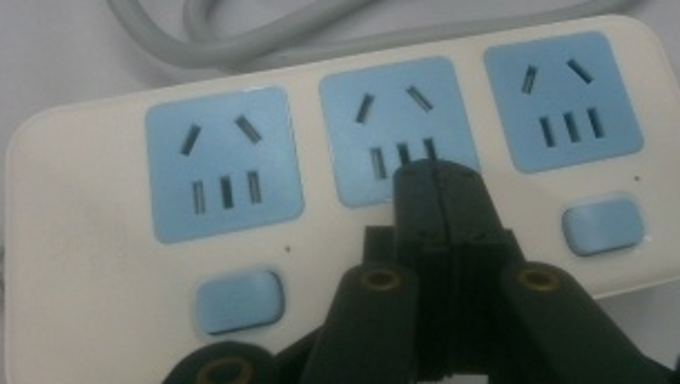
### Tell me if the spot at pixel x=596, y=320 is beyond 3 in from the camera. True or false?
false

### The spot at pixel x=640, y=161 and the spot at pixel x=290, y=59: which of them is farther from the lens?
the spot at pixel x=290, y=59

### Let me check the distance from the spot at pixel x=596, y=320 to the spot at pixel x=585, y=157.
2.5 in

